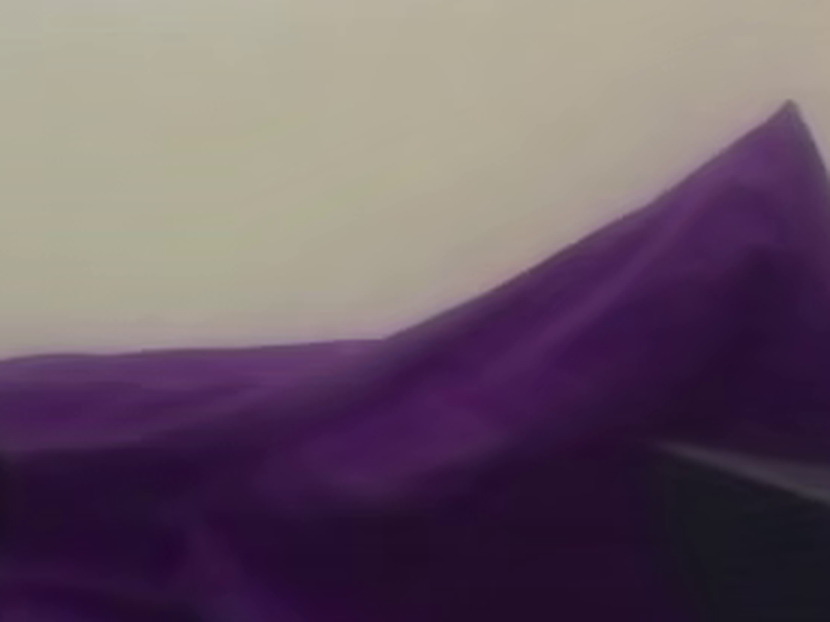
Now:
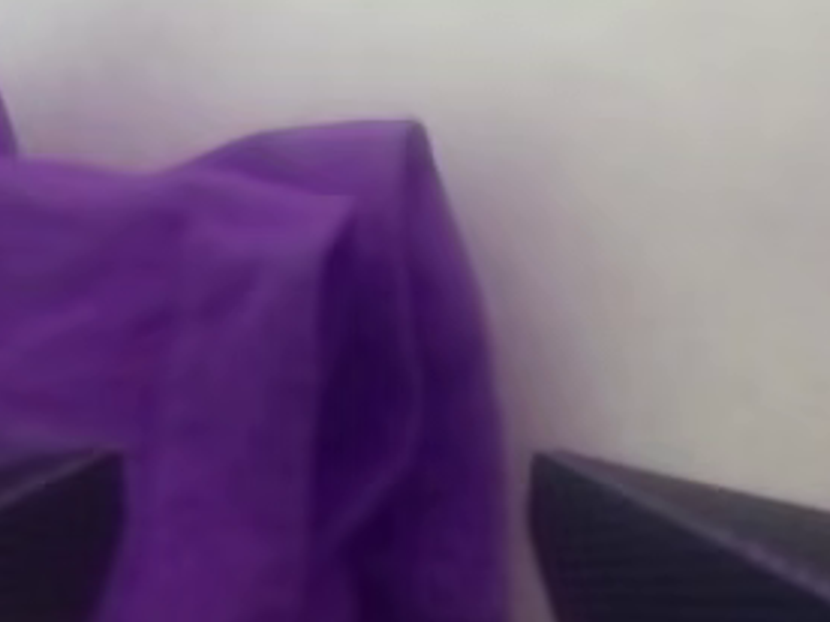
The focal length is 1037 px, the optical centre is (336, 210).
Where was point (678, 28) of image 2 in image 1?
[381, 302]
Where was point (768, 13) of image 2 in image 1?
[424, 297]
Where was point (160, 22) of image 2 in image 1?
[142, 277]
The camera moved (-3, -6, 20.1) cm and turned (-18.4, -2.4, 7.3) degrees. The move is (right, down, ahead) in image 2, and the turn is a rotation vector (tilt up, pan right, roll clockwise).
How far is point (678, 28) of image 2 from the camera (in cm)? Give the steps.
In image 1: (381, 302)
Lens distortion: too large to triangulate
Depth by eye ~ 17.0 cm
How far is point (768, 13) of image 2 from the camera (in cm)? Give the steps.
In image 1: (424, 297)
Lens distortion: too large to triangulate
Depth by eye ~ 16.4 cm
